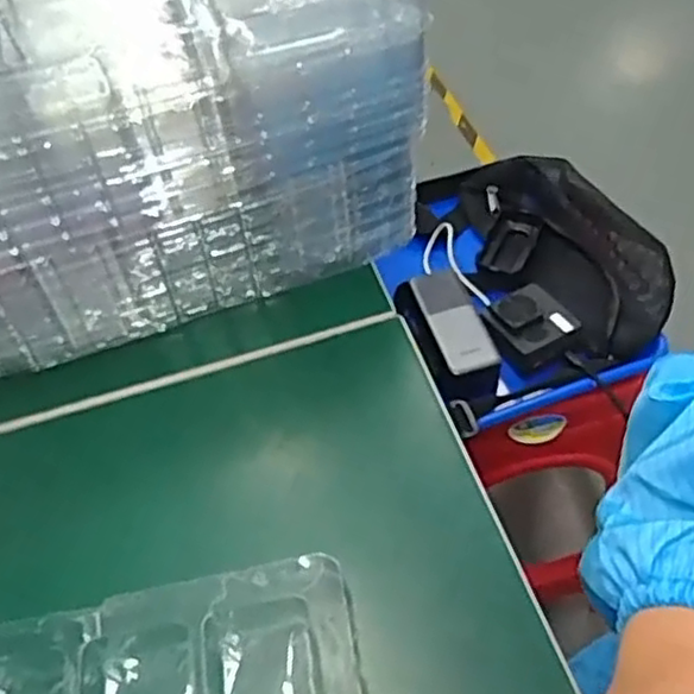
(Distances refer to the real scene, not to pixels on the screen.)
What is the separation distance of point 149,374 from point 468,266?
1.596ft

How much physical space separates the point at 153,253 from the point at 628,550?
286 mm

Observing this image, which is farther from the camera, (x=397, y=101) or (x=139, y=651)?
(x=397, y=101)

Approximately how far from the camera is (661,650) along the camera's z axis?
272 millimetres

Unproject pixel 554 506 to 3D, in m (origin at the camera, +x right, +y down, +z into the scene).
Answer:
(0.335, 0.256, 1.263)

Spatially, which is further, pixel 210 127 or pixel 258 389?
pixel 258 389

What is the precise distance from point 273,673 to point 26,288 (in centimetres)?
23.7

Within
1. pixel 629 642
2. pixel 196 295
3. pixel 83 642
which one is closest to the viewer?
pixel 629 642

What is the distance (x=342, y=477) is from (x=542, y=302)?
12.89 inches

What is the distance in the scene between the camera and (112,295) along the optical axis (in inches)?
17.88

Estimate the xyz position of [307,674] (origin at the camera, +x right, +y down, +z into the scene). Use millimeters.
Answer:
(-18, 147, 363)

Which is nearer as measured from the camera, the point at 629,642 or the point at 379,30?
the point at 629,642

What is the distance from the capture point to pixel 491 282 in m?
0.831

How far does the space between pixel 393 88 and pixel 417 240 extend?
20.95 inches

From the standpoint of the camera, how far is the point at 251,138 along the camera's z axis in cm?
38.5

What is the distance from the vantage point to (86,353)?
47.8cm

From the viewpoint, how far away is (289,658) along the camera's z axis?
1.198ft

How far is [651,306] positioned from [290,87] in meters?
0.547

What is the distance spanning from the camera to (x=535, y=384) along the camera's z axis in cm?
75.5

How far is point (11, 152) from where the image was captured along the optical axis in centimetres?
35.2

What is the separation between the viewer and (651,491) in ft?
1.062

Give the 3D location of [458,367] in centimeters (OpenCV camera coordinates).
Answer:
(10.6, 1.9, 74.1)

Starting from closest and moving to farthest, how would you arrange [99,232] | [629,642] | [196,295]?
1. [629,642]
2. [99,232]
3. [196,295]
